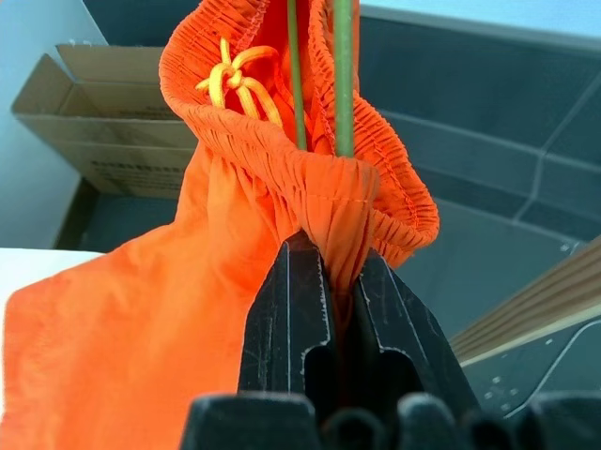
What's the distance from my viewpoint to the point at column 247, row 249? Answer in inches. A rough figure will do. 5 inches
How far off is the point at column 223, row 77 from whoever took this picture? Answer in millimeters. 145 millimeters
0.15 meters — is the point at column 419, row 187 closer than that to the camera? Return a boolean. True
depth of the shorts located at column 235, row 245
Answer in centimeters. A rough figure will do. 13 centimeters
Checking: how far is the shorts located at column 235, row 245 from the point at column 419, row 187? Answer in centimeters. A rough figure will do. 7 centimeters
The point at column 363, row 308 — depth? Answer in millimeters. 66 millimeters
